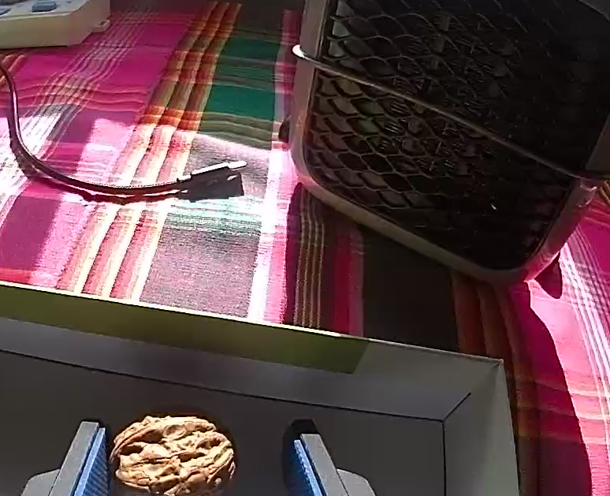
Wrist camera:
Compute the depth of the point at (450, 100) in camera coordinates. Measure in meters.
0.144 m
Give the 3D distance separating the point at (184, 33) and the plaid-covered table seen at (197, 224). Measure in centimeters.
20.6 cm
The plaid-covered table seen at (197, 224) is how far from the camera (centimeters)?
18.0 cm
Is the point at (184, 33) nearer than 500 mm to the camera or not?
yes
